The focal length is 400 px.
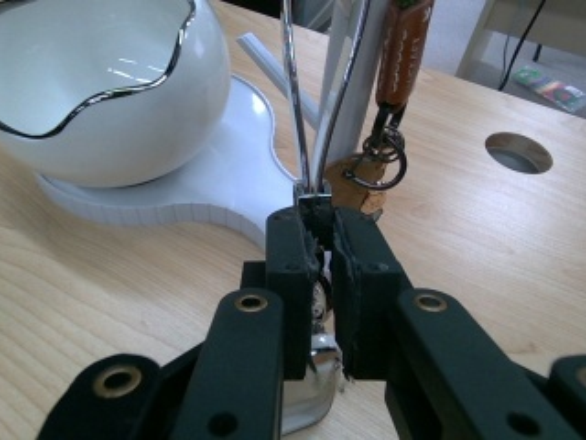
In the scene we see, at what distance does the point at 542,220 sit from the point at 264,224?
0.183m

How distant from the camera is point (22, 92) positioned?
9.02 inches

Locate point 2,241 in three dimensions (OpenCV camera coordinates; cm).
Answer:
(-16.4, 1.2, 21.9)

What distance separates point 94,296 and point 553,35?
1.414 metres

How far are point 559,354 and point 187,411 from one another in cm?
21.4

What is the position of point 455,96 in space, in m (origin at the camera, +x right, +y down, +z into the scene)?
(0.143, -0.110, 0.354)

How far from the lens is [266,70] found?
0.167 meters

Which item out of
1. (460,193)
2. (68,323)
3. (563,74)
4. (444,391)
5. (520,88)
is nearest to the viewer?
(444,391)

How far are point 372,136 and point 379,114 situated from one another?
1.2 cm

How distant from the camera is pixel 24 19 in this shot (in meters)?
0.222

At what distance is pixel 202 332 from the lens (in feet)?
0.632

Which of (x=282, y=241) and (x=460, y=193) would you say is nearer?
(x=282, y=241)

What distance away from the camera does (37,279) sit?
0.205m

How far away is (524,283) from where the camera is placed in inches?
8.93

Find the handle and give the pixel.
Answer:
[314, 376]

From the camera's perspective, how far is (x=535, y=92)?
164.4 cm

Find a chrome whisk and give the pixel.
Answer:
(308, 110)

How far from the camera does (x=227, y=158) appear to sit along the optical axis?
0.259 m

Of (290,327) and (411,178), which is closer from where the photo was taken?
(290,327)
